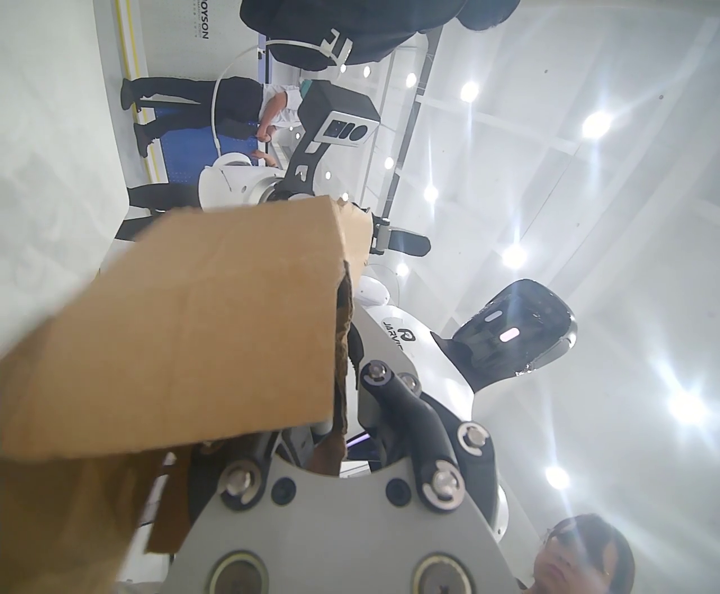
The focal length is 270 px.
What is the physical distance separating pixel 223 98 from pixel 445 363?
102.52 inches

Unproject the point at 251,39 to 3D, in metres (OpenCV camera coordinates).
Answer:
(-0.823, -2.324, 2.230)

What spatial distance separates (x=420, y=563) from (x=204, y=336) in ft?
0.22

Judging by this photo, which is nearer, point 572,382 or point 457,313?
point 572,382

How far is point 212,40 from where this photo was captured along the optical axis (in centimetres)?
215.6

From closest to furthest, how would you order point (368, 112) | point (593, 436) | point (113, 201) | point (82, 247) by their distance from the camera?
point (368, 112) < point (82, 247) < point (113, 201) < point (593, 436)

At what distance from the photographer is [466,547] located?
0.159 ft

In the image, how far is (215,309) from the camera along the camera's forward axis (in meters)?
0.07

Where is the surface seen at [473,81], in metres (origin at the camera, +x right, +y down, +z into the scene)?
(1.937, -3.300, 3.841)

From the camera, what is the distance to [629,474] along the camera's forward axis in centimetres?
269.5

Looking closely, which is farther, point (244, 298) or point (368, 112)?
point (368, 112)

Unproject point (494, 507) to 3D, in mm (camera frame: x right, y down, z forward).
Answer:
(34, 47, 59)

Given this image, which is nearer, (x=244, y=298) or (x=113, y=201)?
(x=244, y=298)

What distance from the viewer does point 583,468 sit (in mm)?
3129

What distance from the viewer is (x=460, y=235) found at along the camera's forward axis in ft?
14.61

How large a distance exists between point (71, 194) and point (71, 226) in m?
0.05

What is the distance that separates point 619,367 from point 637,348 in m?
0.29

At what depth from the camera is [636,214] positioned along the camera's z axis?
2.77 m

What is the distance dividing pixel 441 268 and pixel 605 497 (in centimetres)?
378.1

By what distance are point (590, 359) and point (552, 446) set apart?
50.75 inches

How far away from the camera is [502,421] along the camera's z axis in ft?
13.08

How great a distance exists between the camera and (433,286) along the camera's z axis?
196.36 inches

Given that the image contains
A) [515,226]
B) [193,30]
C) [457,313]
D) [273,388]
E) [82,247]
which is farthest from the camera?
[457,313]
